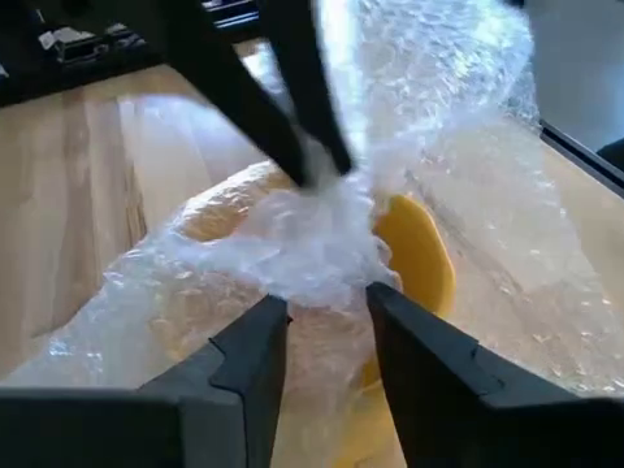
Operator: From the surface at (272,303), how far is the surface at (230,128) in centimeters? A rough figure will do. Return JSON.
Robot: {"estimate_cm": 24}
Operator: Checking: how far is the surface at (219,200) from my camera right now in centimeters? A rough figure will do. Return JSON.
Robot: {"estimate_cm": 15}
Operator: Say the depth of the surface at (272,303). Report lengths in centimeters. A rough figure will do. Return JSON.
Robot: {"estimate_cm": 10}
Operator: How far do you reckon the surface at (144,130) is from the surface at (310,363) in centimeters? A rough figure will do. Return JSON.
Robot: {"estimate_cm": 27}
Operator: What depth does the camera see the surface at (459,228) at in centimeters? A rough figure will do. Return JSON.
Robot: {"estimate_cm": 24}
